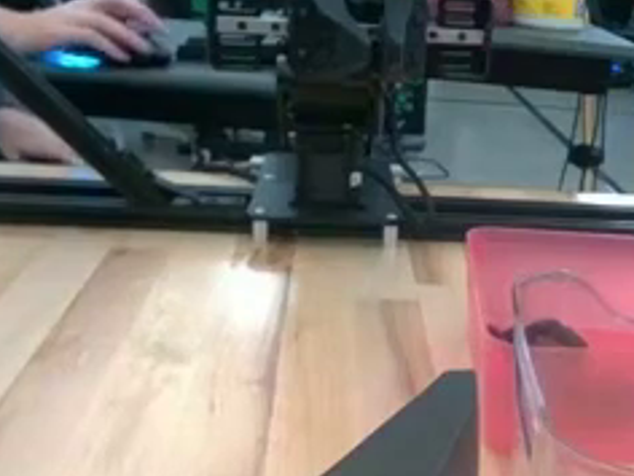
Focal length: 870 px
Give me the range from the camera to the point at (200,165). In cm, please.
94.8 centimeters

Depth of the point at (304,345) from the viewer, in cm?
55.6 centimeters

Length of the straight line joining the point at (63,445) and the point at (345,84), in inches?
14.1 inches

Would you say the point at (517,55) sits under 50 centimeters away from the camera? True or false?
false

